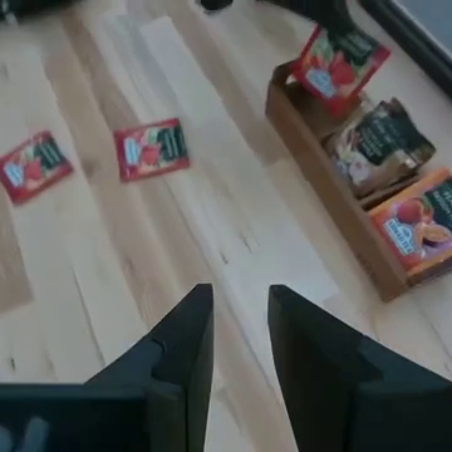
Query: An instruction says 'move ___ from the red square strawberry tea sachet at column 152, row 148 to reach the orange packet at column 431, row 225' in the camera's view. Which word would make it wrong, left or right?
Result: left
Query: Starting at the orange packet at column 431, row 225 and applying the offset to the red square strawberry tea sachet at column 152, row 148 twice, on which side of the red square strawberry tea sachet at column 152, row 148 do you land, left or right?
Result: left
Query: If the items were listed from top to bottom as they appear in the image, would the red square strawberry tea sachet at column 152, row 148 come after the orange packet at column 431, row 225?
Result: no
